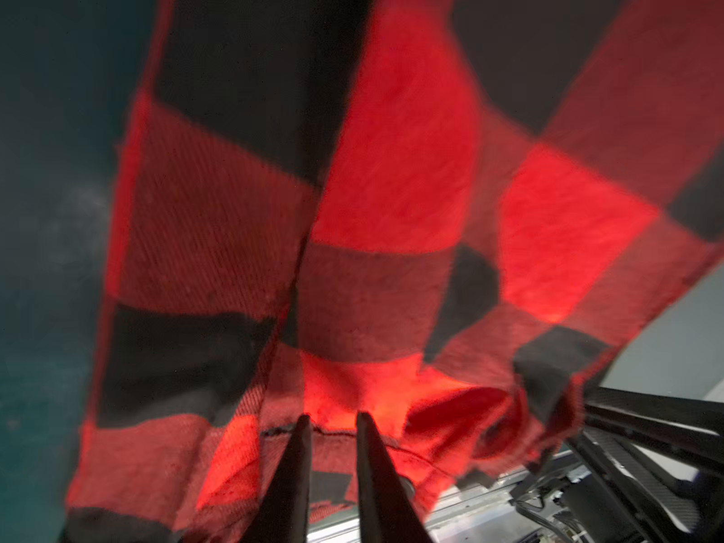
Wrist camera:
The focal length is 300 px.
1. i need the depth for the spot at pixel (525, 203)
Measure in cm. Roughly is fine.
8 centimeters
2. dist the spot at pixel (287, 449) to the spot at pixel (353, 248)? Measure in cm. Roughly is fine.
5 centimeters
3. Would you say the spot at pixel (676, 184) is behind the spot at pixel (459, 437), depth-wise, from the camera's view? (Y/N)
N
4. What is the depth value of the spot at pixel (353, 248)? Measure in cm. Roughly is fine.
8 centimeters
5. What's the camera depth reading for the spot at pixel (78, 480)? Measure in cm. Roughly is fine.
9 centimeters
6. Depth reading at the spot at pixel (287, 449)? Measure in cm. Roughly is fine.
8 centimeters
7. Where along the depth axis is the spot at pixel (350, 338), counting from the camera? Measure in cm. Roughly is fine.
10 centimeters
